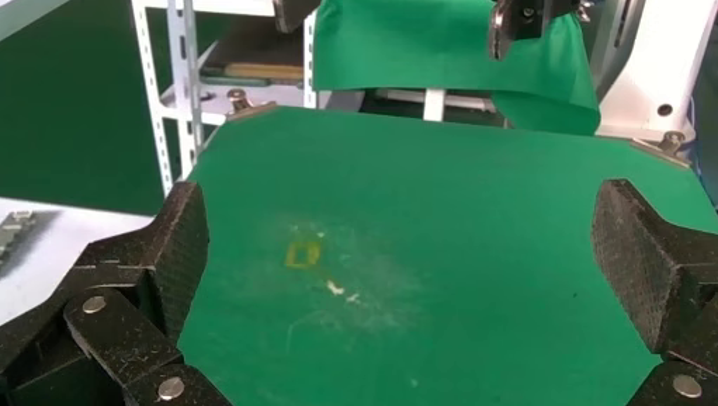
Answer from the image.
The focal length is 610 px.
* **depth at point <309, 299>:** 514 mm
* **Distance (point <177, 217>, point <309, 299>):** 384 mm
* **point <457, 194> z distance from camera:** 635 mm
